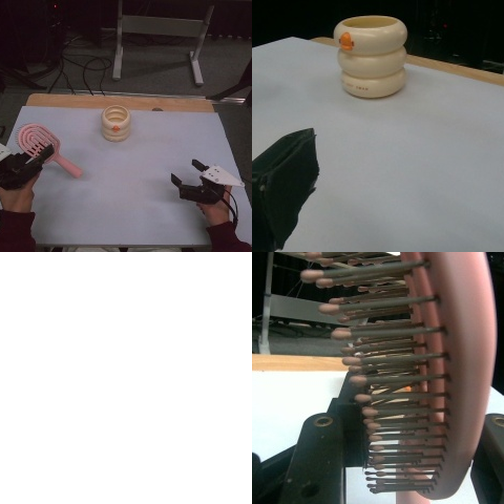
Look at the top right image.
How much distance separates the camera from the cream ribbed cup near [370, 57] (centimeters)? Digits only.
31.0
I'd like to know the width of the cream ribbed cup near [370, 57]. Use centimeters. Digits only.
9.6
